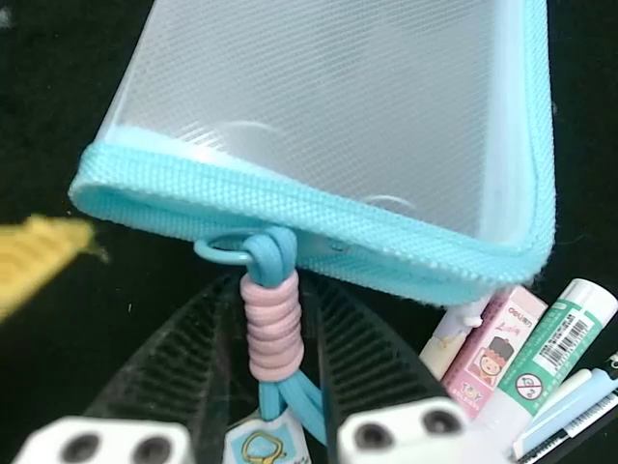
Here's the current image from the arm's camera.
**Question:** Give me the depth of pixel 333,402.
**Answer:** 8.5 centimeters.

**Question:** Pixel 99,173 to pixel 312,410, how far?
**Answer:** 8.2 centimeters.

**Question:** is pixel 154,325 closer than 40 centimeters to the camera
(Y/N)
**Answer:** Y.

